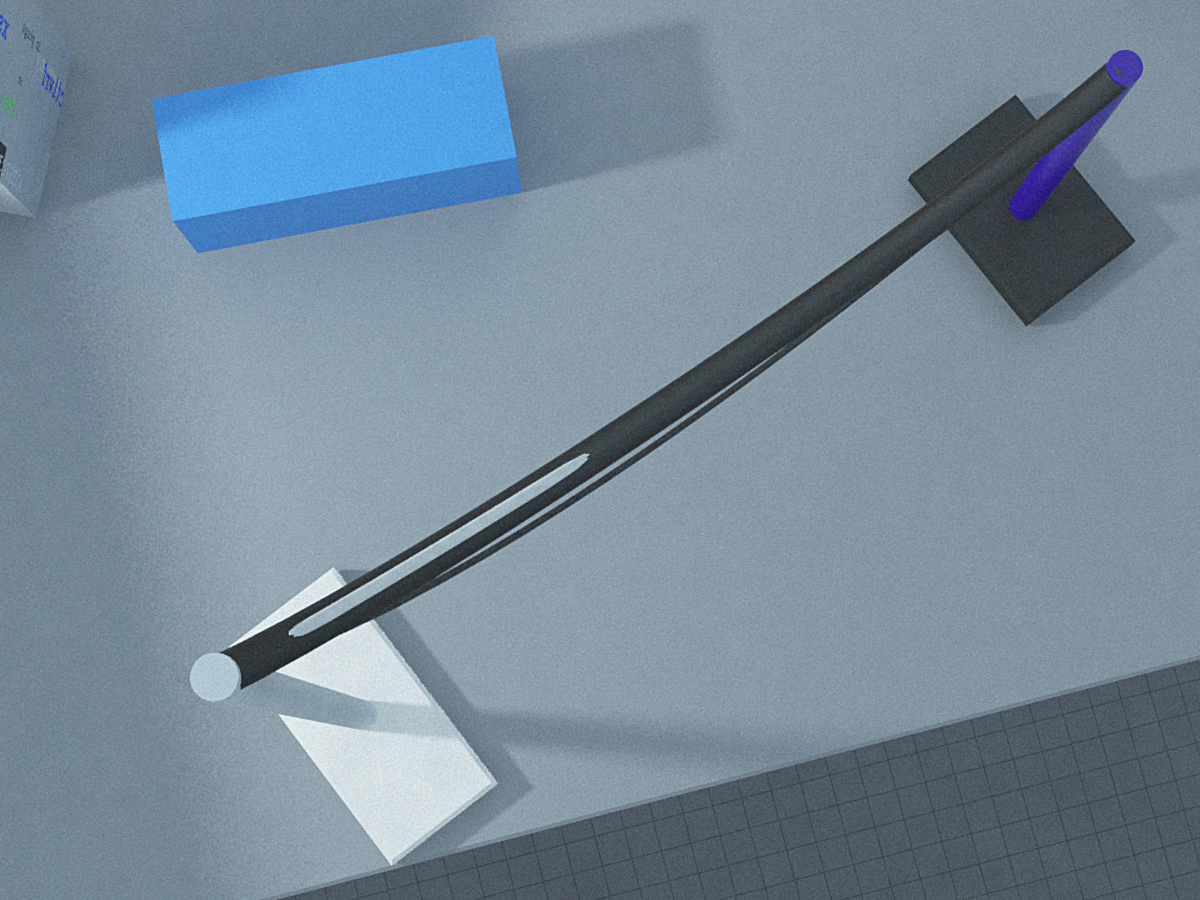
How far is the block at [337, 145] from me, looking through this camera?
=> roughly 110.6 centimeters
How much does the block at [337, 145] measure along its longest side?
=> roughly 16.1 centimeters
